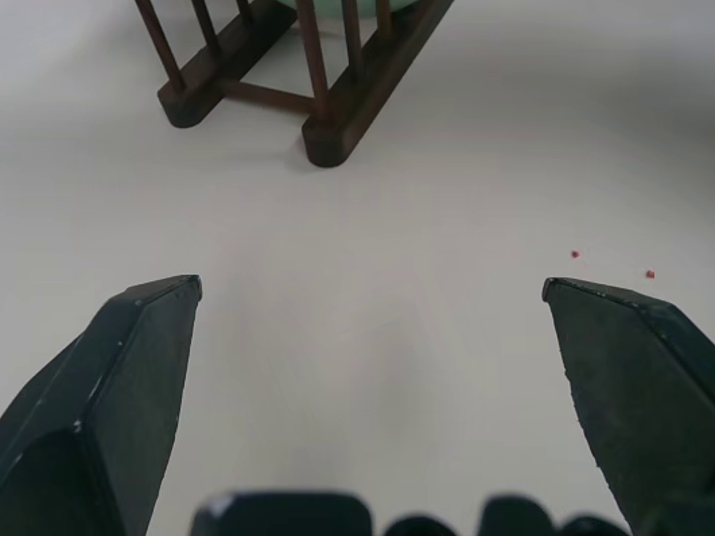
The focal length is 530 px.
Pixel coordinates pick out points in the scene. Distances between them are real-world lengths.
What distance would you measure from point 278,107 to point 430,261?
0.429ft

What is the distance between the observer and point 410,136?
0.859ft

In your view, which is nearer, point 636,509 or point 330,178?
point 636,509

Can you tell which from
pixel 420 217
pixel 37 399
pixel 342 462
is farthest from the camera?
pixel 420 217

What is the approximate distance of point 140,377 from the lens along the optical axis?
0.071 m

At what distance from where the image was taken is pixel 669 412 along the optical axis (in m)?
0.072

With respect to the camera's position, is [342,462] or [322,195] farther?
[322,195]

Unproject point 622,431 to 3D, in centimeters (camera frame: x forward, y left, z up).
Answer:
(8.2, -4.0, -2.5)

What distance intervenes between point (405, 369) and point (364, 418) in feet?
0.074

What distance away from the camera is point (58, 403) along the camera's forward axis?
0.197 ft

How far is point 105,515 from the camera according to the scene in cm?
6.5

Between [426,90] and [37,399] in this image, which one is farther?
[426,90]

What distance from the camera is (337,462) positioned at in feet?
0.558

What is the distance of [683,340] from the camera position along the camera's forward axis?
2.89 inches

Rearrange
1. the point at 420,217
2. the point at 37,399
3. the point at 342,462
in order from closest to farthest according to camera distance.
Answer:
the point at 37,399 → the point at 342,462 → the point at 420,217

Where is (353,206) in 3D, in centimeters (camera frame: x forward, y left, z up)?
(23.9, 0.2, 2.8)

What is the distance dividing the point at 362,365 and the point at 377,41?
186 mm

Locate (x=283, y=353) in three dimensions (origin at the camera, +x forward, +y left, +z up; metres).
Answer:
(0.195, 0.027, -0.031)

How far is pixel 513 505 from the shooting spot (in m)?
0.058

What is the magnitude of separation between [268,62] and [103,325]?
0.272 meters

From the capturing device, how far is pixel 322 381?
18.7 centimetres

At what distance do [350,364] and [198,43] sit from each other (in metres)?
0.246

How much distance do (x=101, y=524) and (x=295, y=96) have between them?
0.243 metres
